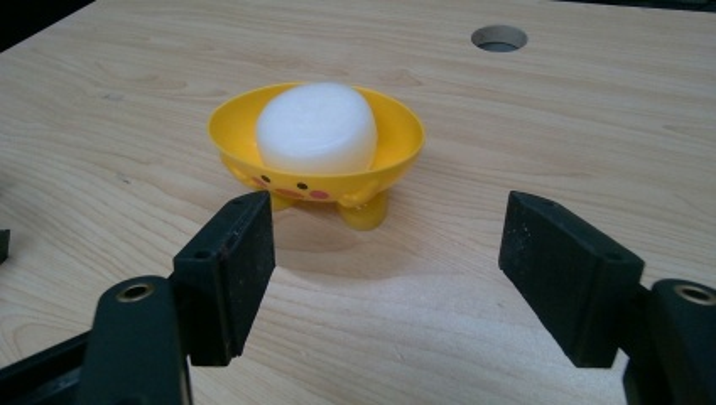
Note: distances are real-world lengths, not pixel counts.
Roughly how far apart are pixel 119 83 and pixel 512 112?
372 millimetres

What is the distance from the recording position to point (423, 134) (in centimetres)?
19.0

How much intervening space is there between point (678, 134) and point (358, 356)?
0.834ft

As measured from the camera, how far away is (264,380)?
17.6cm

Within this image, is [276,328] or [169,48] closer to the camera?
[276,328]

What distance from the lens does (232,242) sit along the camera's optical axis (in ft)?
0.25

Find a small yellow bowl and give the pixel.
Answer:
[397,159]

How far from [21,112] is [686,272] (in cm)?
53.7

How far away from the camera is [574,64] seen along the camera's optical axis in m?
0.30

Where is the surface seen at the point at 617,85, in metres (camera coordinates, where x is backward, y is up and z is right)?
(-0.281, 0.090, 0.200)

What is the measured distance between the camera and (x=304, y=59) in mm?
355

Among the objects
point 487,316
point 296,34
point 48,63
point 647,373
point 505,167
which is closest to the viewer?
point 647,373

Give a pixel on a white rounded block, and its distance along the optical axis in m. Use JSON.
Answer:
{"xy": [316, 127], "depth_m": 0.187}

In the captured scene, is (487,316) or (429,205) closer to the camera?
(487,316)

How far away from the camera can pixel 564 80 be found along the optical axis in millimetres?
291

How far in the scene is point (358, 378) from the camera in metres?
0.17

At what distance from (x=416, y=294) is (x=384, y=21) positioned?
1.003ft

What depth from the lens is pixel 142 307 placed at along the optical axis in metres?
0.06

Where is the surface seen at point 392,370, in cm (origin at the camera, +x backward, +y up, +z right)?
(-17.2, -7.9, 1.7)
